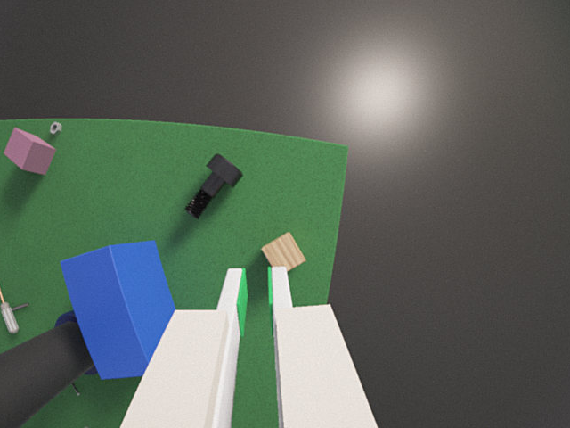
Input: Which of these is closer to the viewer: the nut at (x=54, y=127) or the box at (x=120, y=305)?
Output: the box
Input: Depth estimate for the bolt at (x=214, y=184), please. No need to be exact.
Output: about 284 mm
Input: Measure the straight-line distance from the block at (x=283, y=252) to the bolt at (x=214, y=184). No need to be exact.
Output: about 98 mm
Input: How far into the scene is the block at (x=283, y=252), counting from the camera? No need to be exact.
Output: about 280 mm
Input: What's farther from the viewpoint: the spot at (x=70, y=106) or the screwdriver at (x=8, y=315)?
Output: the spot at (x=70, y=106)
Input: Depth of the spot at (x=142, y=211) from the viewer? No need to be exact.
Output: about 308 mm
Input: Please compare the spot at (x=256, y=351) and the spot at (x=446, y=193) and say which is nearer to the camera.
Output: the spot at (x=256, y=351)
